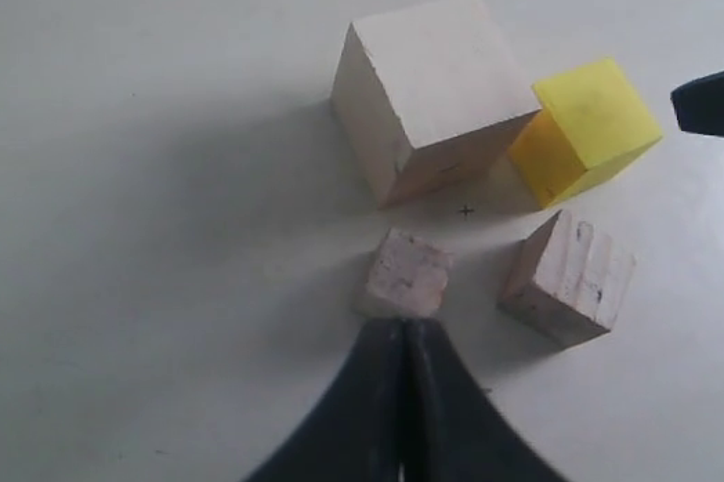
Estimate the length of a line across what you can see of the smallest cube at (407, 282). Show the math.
Physical span: about 4.0 cm
Endpoints: (371, 268), (442, 297)
Span in pixels = sqrt((442 - 371)^2 + (297 - 268)^2) = 77 px
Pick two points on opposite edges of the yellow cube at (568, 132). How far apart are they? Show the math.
Physical span: about 8.4 cm
Endpoints: (516, 166), (635, 90)
Span in pixels = sqrt((635 - 516)^2 + (166 - 90)^2) = 141 px
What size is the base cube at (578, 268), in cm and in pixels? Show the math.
Physical span: about 6.5 cm
Endpoints: (537, 329), (603, 233)
Span in pixels = sqrt((603 - 537)^2 + (329 - 233)^2) = 116 px
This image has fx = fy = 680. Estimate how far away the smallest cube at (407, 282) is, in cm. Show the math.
Depth = focal length * physical span / span in pixels = 680 * 4.0 / 77 = 35.3 cm
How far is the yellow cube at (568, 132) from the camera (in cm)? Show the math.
Depth = focal length * physical span / span in pixels = 680 * 8.4 / 141 = 40.5 cm
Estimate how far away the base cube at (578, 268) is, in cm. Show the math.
Depth = focal length * physical span / span in pixels = 680 * 6.5 / 116 = 38.1 cm
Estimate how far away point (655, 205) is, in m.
0.45
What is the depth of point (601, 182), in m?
0.44
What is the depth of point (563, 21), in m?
0.50
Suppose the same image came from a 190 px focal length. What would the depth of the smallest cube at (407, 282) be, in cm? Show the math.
Depth = focal length * physical span / span in pixels = 190 * 4.0 / 77 = 9.9 cm
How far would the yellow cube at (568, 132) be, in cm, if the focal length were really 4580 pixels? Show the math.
Depth = focal length * physical span / span in pixels = 4580 * 8.4 / 141 = 272.9 cm
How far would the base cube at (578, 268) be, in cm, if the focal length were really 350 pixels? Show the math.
Depth = focal length * physical span / span in pixels = 350 * 6.5 / 116 = 19.6 cm
